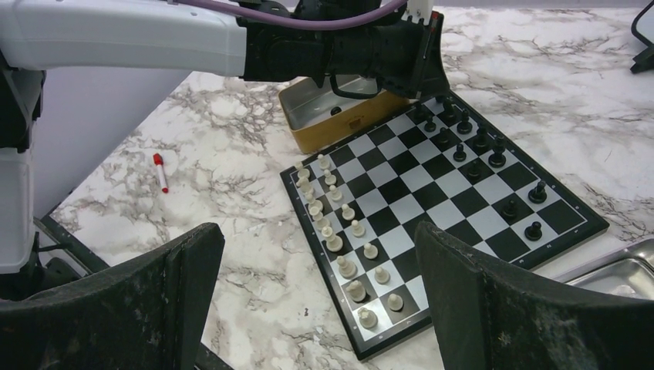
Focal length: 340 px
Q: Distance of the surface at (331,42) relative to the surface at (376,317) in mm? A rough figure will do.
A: Around 282mm
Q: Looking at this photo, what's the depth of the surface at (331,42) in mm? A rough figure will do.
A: Around 330mm
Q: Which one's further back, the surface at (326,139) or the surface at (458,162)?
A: The surface at (326,139)
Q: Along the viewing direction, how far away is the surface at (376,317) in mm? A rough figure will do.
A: Around 342mm
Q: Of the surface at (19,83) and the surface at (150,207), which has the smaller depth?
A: The surface at (19,83)
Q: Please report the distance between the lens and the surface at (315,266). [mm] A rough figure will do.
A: Around 416mm
